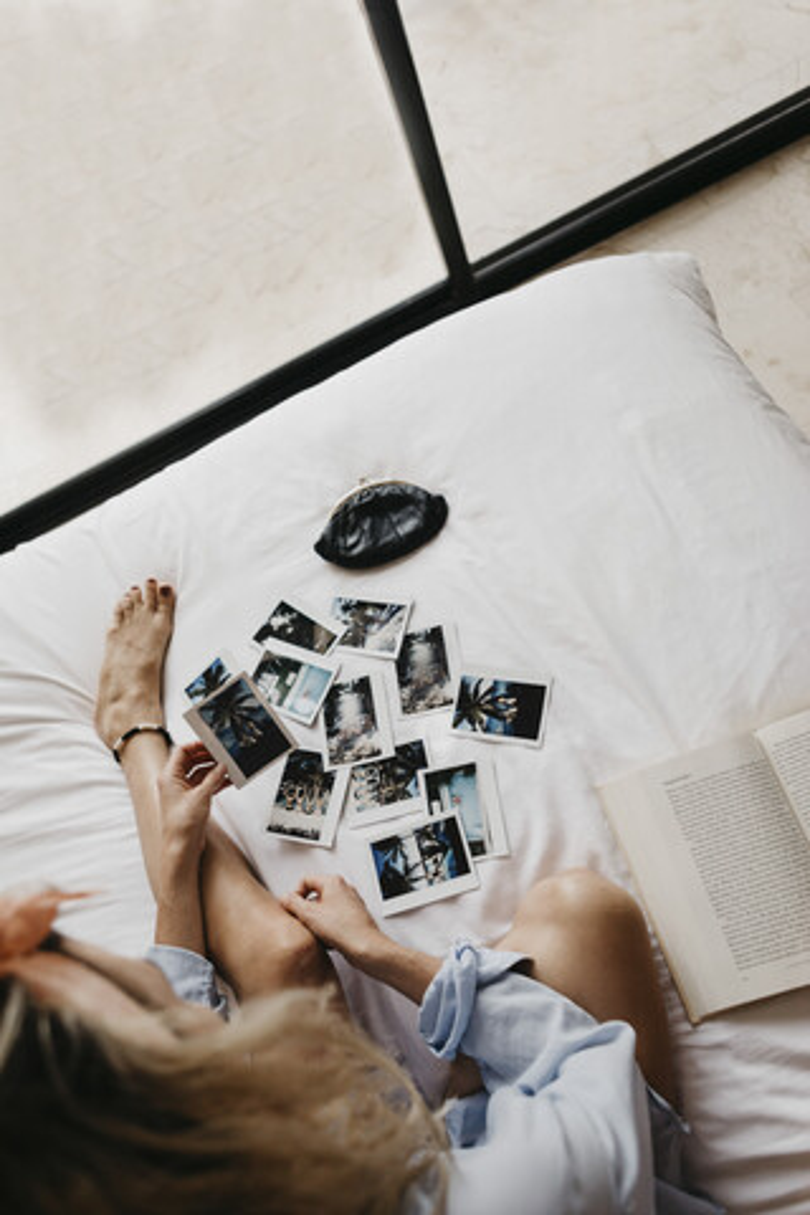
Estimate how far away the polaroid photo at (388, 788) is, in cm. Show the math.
Edges: (422, 740), (353, 826)
Physical size ≈ 15.5 cm
Apparent size = √((422 − 353)² + (826 − 740)²) = 110 px
Focal length ≈ 920 px
Depth = focal length × physical size ÷ apparent size = 920 × 15.5 ÷ 110 = 129.6 cm
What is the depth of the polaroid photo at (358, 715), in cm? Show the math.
Edges: (358, 675), (357, 763)
Physical size ≈ 13.0 cm
Apparent size = √((358 − 357)² + (763 − 675)²) = 88 px
Depth = focal length × physical size ÷ apparent size = 920 × 13.0 ÷ 88 = 135.9 cm
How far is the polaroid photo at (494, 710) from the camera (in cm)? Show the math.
Edges: (454, 704), (545, 714)
Physical size ≈ 12.7 cm
Apparent size = √((545 − 454)² + (714 − 704)²) = 92 px
Depth = focal length × physical size ÷ apparent size = 920 × 12.7 ÷ 92 = 127.0 cm
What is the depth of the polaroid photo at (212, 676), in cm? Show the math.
Edges: (231, 658), (188, 701)
Physical size ≈ 9.7 cm
Apparent size = √((231 − 188)² + (701 − 658)²) = 61 px
Depth = focal length × physical size ÷ apparent size = 920 × 9.7 ÷ 61 = 146.3 cm
